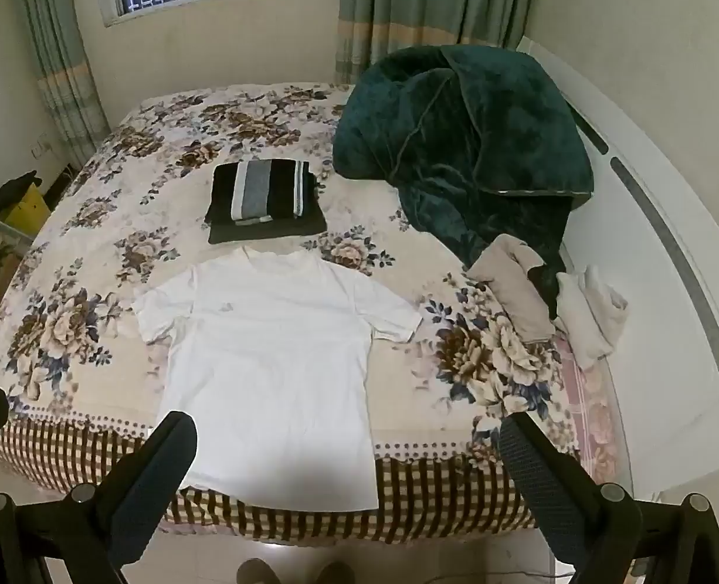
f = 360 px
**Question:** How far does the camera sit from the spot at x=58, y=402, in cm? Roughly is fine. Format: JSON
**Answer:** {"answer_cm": 54}

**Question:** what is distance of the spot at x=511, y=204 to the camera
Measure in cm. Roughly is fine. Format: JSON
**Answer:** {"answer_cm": 89}

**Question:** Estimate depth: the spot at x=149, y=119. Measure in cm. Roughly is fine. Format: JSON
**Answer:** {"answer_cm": 120}

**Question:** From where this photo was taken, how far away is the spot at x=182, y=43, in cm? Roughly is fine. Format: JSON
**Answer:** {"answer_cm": 129}

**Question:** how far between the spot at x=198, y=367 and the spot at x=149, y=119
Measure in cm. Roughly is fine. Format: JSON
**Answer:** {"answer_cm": 118}

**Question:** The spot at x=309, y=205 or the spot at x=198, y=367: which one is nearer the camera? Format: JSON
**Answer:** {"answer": "spot at x=198, y=367"}

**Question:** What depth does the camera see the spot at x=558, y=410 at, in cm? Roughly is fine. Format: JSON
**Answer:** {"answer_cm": 64}

